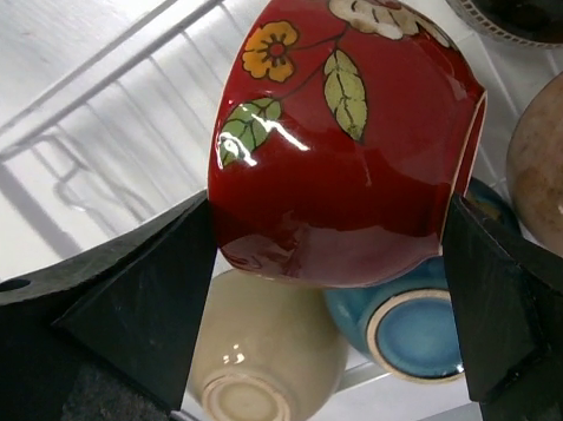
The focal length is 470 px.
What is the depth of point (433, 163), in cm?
13.1
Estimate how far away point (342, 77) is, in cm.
12.5
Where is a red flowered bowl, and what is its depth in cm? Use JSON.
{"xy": [353, 107], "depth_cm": 12.4}
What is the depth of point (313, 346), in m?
0.275
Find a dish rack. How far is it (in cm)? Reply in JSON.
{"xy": [106, 151], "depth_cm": 33.1}
